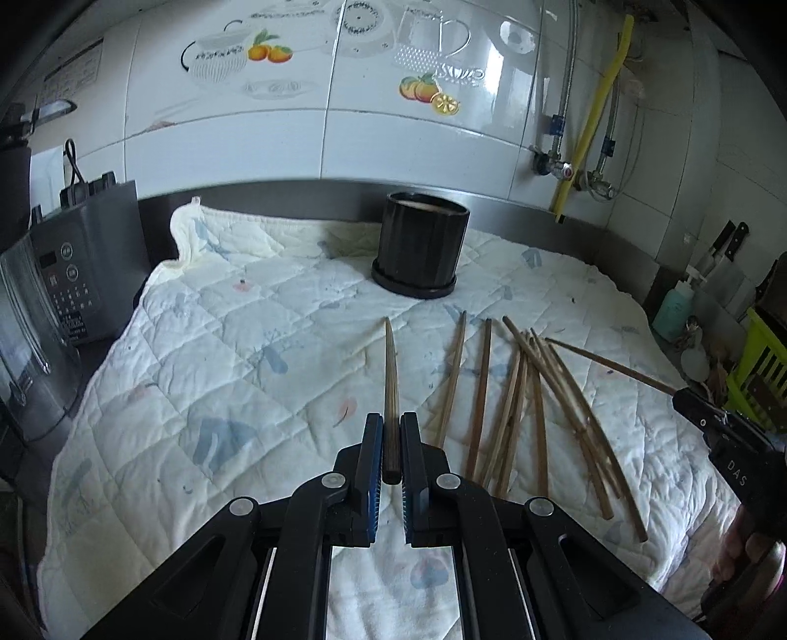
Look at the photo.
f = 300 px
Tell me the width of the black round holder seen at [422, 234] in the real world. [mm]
around 99 mm
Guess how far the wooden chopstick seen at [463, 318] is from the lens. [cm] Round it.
around 34 cm
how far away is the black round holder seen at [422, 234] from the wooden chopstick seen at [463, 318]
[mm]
around 107 mm
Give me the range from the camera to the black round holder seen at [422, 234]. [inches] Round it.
around 13 in
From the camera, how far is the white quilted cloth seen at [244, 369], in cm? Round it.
around 23 cm
